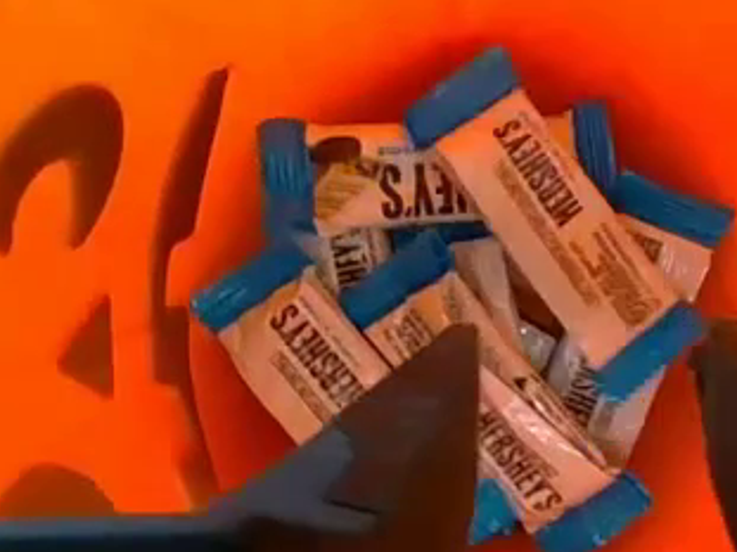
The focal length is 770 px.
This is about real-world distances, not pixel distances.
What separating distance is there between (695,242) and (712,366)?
0.078 metres

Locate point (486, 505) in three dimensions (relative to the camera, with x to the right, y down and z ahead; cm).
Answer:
(2.6, 4.9, 16.8)

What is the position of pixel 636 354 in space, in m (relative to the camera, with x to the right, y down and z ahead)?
(0.056, 0.017, 0.156)

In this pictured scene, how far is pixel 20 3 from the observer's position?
0.351ft

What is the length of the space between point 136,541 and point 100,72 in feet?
0.327

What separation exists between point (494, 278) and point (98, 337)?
0.076 m

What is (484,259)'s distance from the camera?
0.533 ft

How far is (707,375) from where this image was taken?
0.093 m

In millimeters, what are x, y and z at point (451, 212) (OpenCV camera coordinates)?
(18, -14, 163)

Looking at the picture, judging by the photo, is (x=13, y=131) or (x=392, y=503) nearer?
(x=392, y=503)

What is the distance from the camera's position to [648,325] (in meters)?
0.156

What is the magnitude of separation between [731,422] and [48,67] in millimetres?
103

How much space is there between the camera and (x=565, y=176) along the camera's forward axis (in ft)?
0.507

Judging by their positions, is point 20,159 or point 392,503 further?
point 20,159

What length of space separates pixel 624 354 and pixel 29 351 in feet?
0.356

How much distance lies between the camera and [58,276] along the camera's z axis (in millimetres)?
139

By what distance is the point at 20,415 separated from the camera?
134 mm

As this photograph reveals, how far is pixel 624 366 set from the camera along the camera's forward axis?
15.7 centimetres

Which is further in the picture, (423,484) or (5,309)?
(5,309)

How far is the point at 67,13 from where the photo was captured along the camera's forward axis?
4.43 inches

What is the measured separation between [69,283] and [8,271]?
1.7 centimetres
